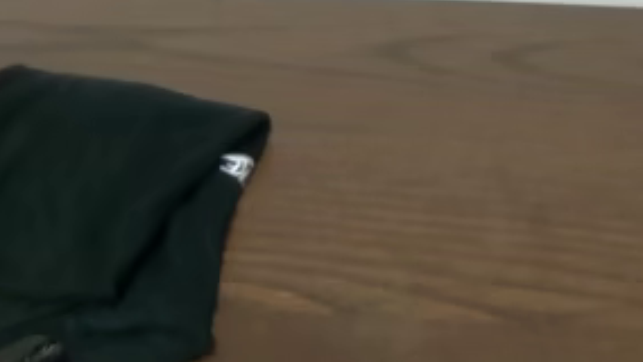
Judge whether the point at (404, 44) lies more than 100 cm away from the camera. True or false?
False
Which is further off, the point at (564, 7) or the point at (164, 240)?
The point at (564, 7)
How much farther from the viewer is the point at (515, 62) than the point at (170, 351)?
Around 18.6 cm
